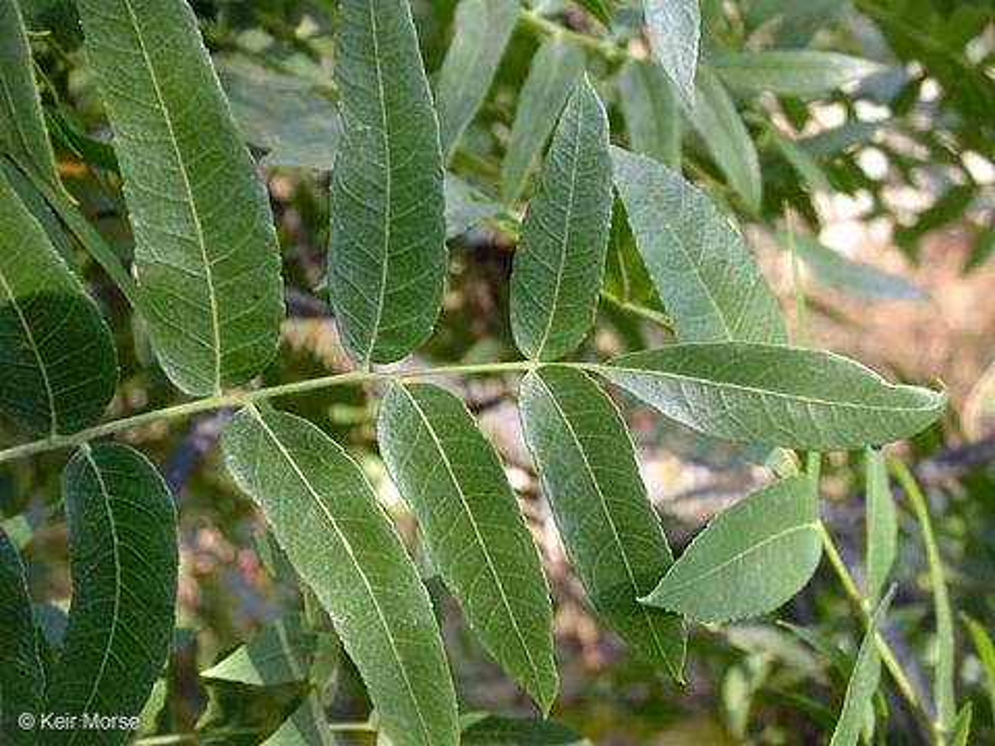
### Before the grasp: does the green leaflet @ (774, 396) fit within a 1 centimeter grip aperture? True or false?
False.

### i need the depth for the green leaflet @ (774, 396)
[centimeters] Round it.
~35 centimeters.

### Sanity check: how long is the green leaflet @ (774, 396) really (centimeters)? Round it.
~7 centimeters.

